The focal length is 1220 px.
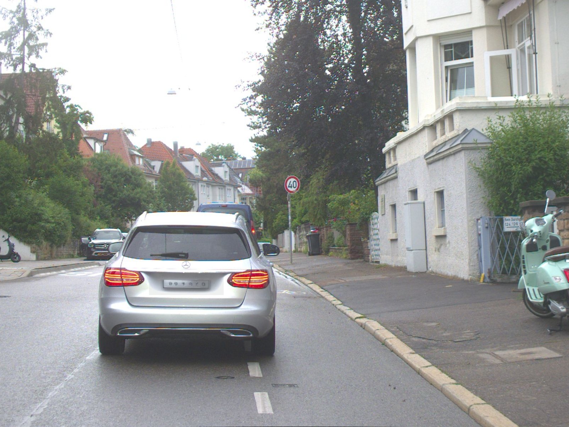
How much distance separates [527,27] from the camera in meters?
23.9

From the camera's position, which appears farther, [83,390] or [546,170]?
[546,170]

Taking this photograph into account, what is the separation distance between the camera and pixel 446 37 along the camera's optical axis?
25108mm

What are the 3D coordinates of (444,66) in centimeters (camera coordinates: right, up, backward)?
(329, 301, -2506)

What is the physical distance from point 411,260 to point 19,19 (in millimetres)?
43339

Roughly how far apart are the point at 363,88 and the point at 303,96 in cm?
225

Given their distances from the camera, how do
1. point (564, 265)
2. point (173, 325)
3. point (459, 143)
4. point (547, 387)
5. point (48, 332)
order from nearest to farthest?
point (547, 387) → point (173, 325) → point (564, 265) → point (48, 332) → point (459, 143)

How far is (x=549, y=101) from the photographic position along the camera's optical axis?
21.2 metres

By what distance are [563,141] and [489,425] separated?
12102mm

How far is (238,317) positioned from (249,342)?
276mm

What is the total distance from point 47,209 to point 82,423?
169 feet

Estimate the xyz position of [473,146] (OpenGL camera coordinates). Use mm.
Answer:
(3163, 1117, -20414)

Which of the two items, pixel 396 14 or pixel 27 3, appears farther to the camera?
pixel 27 3

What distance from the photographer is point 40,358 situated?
39.5 ft

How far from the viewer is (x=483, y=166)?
2041cm

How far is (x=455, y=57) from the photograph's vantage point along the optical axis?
25.2 m

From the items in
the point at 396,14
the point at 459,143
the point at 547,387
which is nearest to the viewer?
the point at 547,387

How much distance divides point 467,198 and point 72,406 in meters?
13.0

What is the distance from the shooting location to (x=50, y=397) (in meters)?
9.71

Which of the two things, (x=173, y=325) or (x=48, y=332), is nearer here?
(x=173, y=325)

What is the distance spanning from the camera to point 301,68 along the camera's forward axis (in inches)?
1305

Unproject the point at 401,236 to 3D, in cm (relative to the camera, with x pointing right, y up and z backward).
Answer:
(281, -55, -2920)

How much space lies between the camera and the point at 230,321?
11217 mm
